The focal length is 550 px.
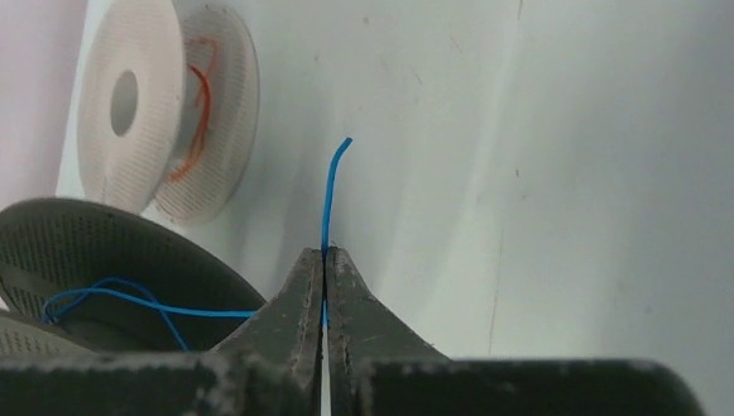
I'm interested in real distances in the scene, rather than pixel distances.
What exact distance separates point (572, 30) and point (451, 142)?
7.8 cm

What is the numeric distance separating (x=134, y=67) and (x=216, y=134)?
0.083m

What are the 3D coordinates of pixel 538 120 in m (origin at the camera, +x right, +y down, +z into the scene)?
(0.080, -0.041, 0.260)

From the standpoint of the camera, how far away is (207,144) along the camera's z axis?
451 millimetres

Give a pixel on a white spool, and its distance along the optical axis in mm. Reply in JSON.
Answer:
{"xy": [154, 80], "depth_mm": 390}

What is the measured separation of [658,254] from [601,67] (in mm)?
83

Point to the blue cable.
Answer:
(329, 194)

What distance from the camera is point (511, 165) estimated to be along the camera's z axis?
0.268m

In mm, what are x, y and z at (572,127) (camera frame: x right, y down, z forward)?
(92, -36, 249)

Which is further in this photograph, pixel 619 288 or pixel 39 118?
pixel 39 118

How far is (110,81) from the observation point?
0.449 metres

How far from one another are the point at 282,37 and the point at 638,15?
9.62 inches

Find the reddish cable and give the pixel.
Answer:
(201, 99)

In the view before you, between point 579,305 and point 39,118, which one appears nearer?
point 579,305

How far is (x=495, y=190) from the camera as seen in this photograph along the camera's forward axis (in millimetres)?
273

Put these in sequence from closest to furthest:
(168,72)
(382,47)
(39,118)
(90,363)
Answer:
(90,363) → (382,47) → (168,72) → (39,118)

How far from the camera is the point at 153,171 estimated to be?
381mm

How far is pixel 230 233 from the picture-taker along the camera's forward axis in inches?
16.77

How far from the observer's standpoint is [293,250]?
0.374m

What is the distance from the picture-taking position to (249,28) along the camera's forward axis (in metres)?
0.426
